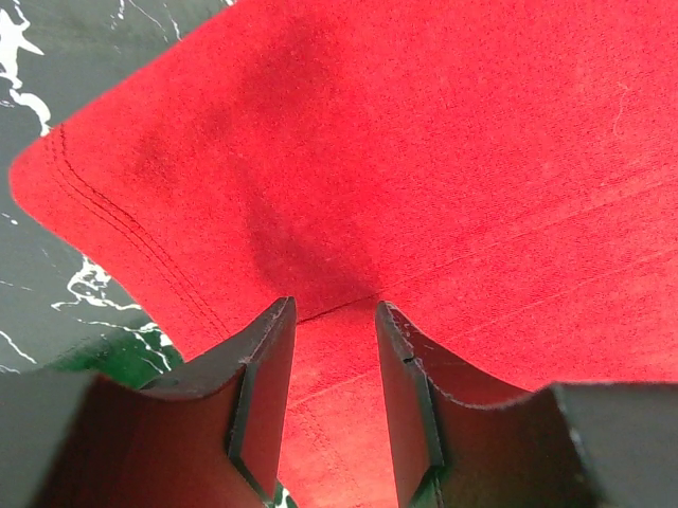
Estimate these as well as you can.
The depth of the spot at (107, 406) is four centimetres.
The distance between the lens and the spot at (204, 230) is fifteen centimetres.
From where the picture was taken, the spot at (635, 49) is about twelve centimetres away.
The range from the camera to the spot at (213, 103) is thirteen centimetres.
